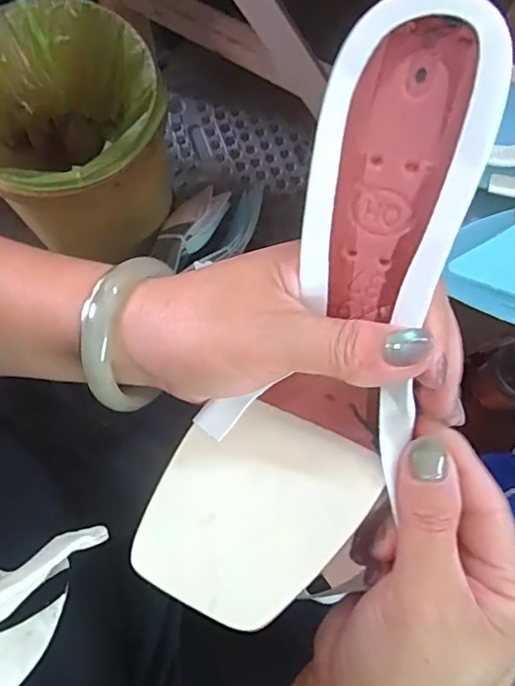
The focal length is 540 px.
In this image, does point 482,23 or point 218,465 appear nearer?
point 482,23

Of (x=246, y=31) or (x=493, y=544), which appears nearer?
(x=493, y=544)

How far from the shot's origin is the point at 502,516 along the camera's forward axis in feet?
0.66

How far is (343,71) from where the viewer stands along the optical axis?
0.18 m

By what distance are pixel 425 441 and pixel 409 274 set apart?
0.203 ft

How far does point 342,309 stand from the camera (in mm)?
200

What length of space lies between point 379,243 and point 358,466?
9.0cm

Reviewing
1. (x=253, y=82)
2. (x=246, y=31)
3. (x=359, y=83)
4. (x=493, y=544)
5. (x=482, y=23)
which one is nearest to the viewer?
(x=482, y=23)

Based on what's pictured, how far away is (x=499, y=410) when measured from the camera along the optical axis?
796mm

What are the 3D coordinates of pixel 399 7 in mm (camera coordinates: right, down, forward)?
(43, -101, 167)

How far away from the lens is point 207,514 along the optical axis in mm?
224

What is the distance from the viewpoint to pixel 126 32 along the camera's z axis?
27.83 inches

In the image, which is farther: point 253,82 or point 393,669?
point 253,82

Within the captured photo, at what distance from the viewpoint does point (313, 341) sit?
18.8 cm

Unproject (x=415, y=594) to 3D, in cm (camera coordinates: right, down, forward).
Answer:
(5.6, 8.9, 18.8)

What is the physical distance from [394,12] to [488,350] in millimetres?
629

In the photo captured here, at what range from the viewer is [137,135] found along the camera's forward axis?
0.66m

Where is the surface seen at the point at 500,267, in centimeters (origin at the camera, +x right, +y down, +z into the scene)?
(17.1, -5.3, 38.4)

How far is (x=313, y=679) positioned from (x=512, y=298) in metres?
0.29

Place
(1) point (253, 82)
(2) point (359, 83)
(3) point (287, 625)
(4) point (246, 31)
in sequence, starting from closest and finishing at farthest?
(2) point (359, 83), (3) point (287, 625), (4) point (246, 31), (1) point (253, 82)

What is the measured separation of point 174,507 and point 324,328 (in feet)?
0.34

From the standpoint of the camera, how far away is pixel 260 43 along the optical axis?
785 millimetres

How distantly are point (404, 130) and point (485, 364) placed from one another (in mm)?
635
